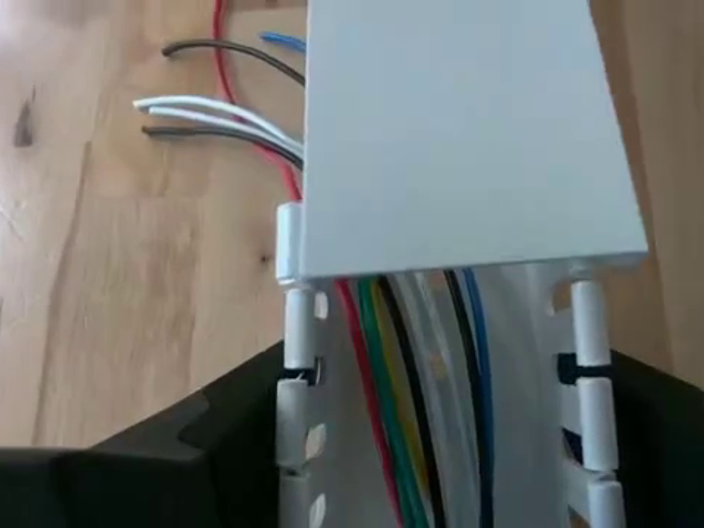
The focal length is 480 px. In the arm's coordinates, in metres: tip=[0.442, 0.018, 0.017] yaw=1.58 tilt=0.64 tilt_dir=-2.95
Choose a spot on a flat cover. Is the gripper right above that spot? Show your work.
Flat cover: pixel (456, 132)
Going straight down, the gripper lands at: (432, 356)
Gap right in the image ≈ 0.006 m
Gap up in the image ≈ 0.035 m
Image right, in the arm's axes = (cos(yaw), sin(yaw)) = (cos(1.58), sin(1.58)) = (-0.009, 1.000)
Image up, in the arm's axes = (-sin(yaw), cos(yaw)) = (-1.000, -0.009)
Move = gap right * image right + gap up * image up = 0.006 * (-0.009, 1.000) + 0.035 * (-1.000, -0.009) = (-0.035, 0.006) m
Target = tip + move = (0.442, 0.018) + (-0.035, 0.006) = (0.407, 0.024) m
Length of the move = sqrt((-0.035)^2 + 0.006^2) = 0.036 m
Lined up (within 0.02 m)? 0.036 >= 0.02, so no
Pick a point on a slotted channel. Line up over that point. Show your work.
Slotted channel: pixel (581, 365)
Going straight down, the gripper lands at: (432, 356)
Gap right in the image ≈ 0.027 m
Gap up in the image ≈ -0.006 m
Image right, in the arm's axes = (cos(yaw), sin(yaw)) = (cos(1.58), sin(1.58)) = (-0.009, 1.000)
Image up, in the arm's axes = (-sin(yaw), cos(yaw)) = (-1.000, -0.009)
Move = gap right * image right + gap up * image up = 0.027 * (-0.009, 1.000) + (-0.006) * (-1.000, -0.009) = (0.006, 0.027) m
Target = tip + move = (0.442, 0.018) + (0.006, 0.027) = (0.448, 0.045) m
Length of the move = sqrt(0.006^2 + 0.027^2) = 0.028 m
Lined up to begin with (within 0.02 m)? 0.028 >= 0.02, so no
